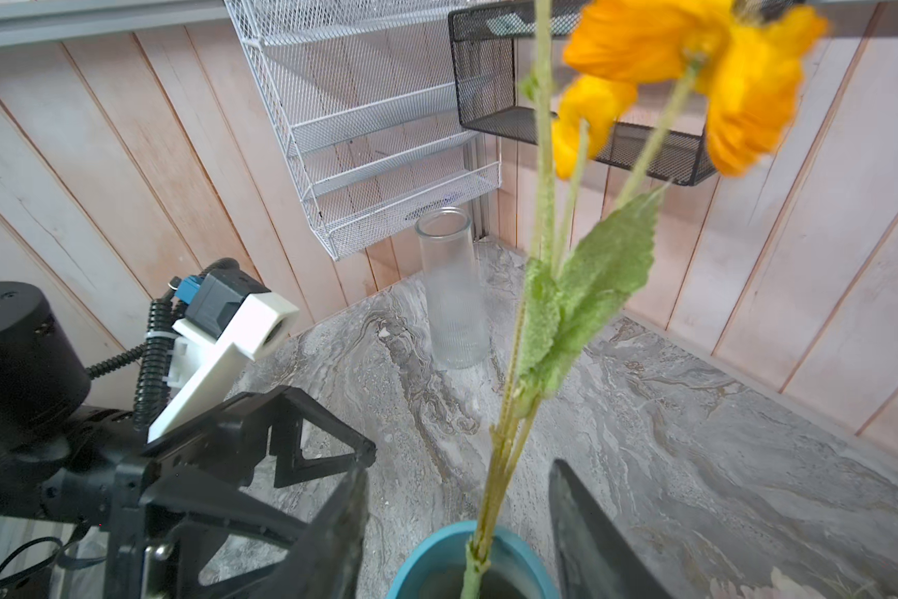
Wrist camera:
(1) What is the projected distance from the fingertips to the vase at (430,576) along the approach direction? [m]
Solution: 0.022 meters
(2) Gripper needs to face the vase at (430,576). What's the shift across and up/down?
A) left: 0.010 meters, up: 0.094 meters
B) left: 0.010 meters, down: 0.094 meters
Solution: B)
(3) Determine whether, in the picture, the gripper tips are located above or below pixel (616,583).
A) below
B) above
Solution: B)
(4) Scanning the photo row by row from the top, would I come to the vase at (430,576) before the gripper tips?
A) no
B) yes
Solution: A)
